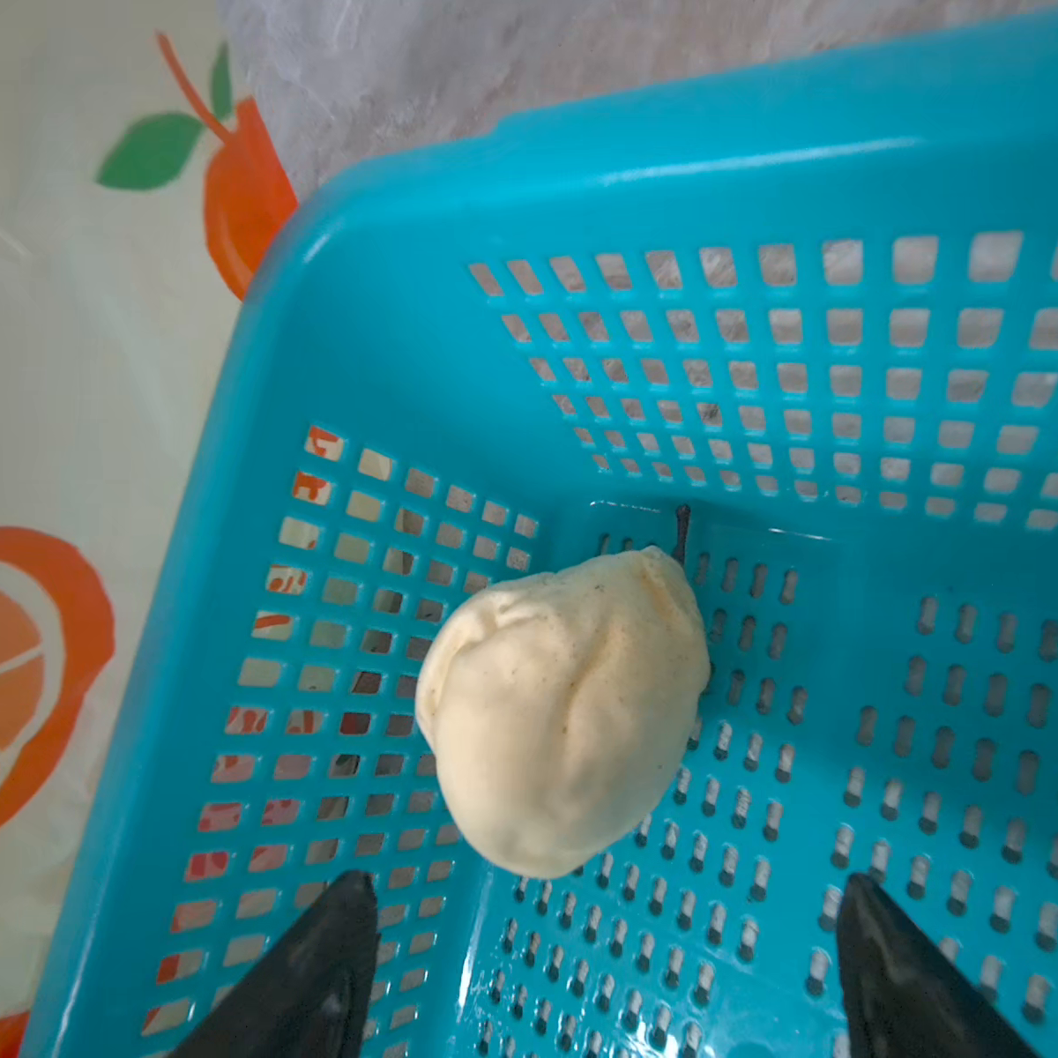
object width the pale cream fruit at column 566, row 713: 6.9 cm.
